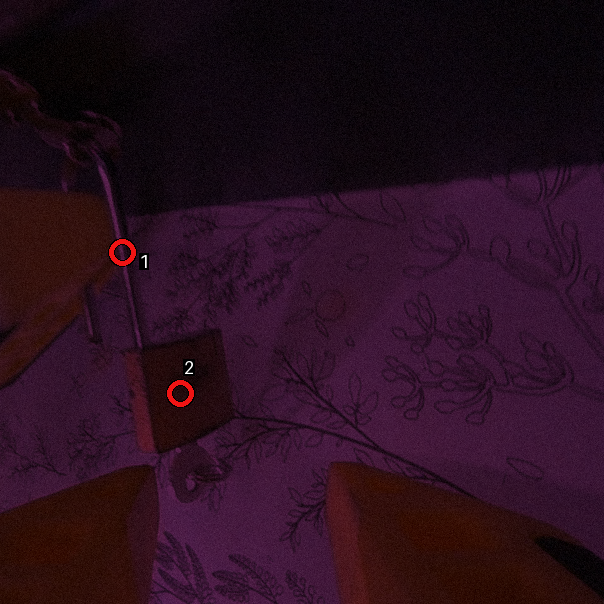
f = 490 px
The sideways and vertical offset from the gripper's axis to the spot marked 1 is 30 mm to the left and 30 mm up.
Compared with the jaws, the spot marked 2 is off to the left.
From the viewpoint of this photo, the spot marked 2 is 122 mm away.
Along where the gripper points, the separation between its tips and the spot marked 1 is 50 mm.
